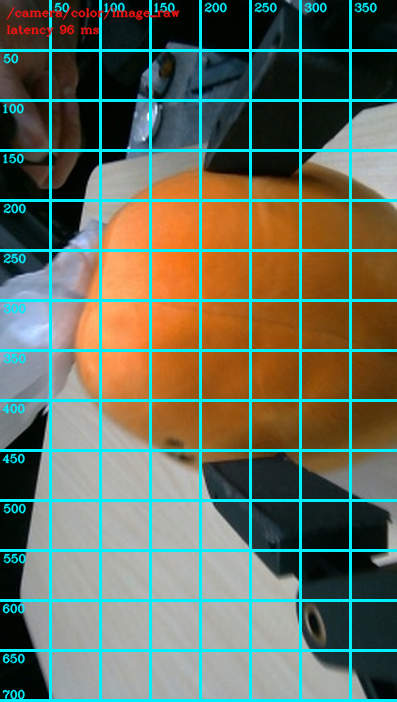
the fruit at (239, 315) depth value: 8 cm
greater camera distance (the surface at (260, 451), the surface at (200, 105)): the surface at (200, 105)
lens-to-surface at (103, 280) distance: 8 cm
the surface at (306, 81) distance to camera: 7 cm
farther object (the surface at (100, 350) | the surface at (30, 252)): the surface at (30, 252)
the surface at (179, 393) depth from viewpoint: 8 cm
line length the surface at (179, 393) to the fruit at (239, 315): 2 cm
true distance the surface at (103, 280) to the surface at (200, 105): 154 cm
